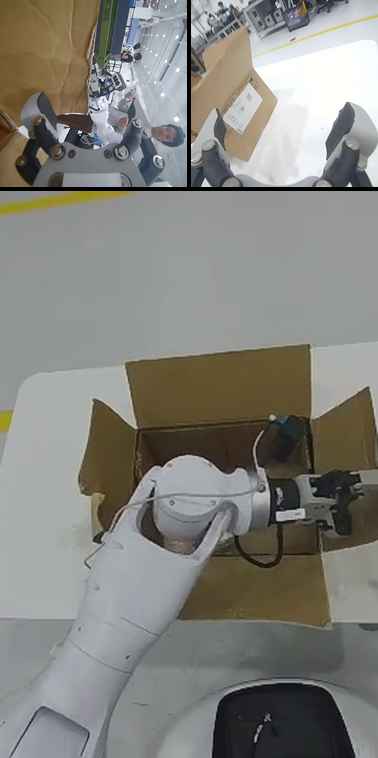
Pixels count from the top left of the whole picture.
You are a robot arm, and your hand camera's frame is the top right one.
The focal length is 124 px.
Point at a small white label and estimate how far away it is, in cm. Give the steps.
Location: (244, 109)
Edges: (231, 126), (257, 92)
Apparent span = sqrt((257 - 231)**2 + (126 - 92)**2) = 43 px
Real span ~ 12.7 cm
Depth = focal length * real span / apparent span = 124 * 12.7 / 43 = 36.6 cm
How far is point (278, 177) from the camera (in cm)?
28.8
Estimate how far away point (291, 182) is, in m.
0.27
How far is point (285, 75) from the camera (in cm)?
55.3
